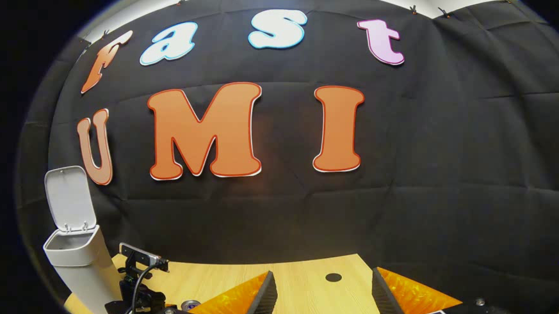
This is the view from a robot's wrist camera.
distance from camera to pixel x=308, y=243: 645 millimetres
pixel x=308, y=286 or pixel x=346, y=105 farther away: pixel x=346, y=105
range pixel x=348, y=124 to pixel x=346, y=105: 68 millimetres
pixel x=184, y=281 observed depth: 509 millimetres
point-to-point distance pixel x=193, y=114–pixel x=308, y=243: 604 millimetres
